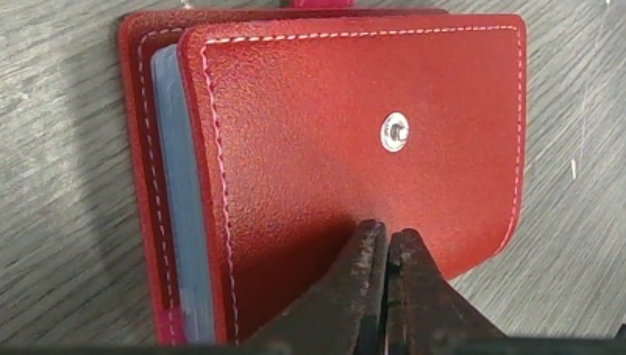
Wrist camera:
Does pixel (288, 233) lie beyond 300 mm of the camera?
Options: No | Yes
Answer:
No
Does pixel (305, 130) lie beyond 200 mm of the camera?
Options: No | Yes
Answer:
No
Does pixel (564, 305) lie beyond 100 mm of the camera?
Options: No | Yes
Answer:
Yes
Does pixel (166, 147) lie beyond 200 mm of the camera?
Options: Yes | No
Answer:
No
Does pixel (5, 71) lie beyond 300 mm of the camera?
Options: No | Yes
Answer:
No
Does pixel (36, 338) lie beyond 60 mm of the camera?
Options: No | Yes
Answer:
Yes
